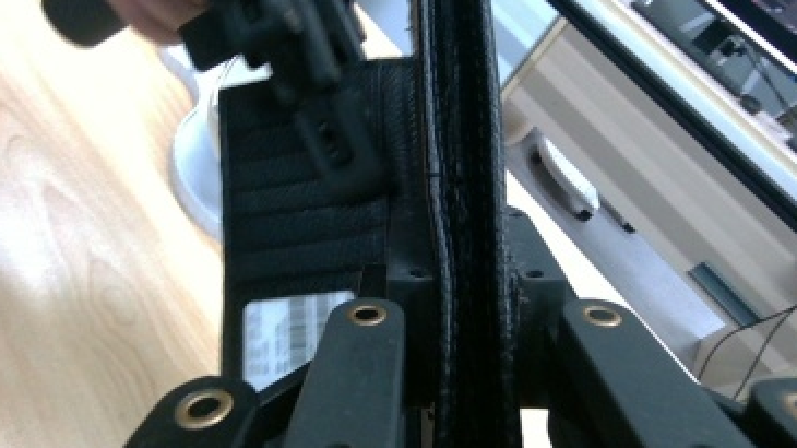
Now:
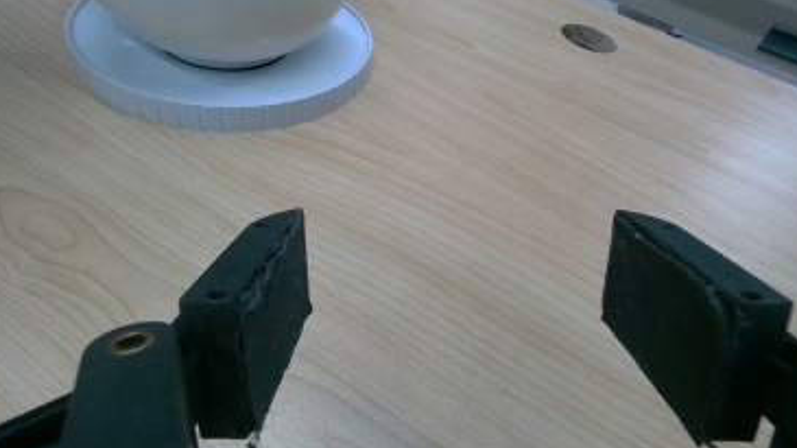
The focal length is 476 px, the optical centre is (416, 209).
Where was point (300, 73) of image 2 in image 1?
hidden
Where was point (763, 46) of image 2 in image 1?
[692, 273]
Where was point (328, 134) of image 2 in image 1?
hidden
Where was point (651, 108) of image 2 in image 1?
hidden
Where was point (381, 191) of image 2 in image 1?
hidden
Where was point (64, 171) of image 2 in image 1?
[146, 265]
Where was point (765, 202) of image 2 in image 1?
hidden
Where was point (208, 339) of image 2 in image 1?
on the gripper
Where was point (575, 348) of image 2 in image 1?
out of view
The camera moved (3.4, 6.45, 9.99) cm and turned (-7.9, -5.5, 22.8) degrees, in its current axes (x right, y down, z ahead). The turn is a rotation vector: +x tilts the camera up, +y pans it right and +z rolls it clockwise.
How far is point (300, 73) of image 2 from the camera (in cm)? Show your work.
Match in image 1: hidden, so can't triangulate
Depth by eye: about 26.1 cm
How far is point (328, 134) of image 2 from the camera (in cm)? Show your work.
Match in image 1: hidden, so can't triangulate
Depth by eye: about 25.0 cm
